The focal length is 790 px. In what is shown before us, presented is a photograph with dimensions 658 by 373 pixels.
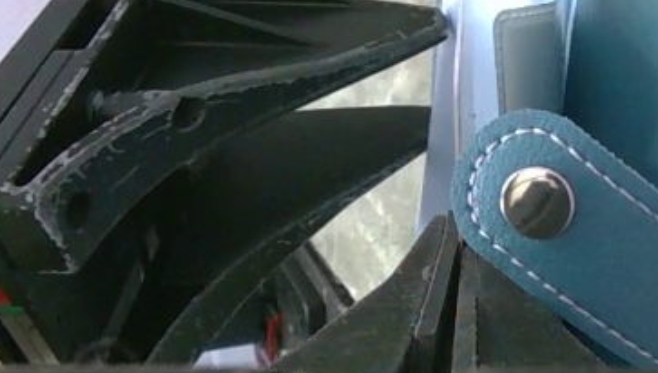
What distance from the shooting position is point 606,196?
3.93 inches

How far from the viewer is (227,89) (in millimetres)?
193

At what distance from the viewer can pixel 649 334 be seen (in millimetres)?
101

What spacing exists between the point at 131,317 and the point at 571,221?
147 millimetres

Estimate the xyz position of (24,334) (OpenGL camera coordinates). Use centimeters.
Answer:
(-6.6, -3.2, -19.4)

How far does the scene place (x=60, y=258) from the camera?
0.566 feet

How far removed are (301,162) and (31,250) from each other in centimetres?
9.1

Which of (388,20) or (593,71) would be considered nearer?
(593,71)

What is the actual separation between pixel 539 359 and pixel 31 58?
161 mm

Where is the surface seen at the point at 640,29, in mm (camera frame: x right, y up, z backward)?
(48, 24, -113)

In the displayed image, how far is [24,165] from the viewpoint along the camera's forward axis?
17.1 cm

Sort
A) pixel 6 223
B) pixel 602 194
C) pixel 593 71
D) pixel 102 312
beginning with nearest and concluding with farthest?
pixel 602 194
pixel 593 71
pixel 6 223
pixel 102 312

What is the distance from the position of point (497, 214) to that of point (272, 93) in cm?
10.6

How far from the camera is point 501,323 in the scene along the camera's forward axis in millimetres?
90

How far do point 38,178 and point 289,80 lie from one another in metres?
0.063

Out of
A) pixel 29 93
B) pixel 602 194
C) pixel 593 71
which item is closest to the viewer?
pixel 602 194

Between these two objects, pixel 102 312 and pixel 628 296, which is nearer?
pixel 628 296

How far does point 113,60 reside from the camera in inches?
7.91

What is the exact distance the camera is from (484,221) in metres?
0.106

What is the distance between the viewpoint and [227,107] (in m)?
0.196

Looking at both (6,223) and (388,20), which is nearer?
(6,223)

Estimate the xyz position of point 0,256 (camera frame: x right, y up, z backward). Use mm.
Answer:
(-63, -13, -173)
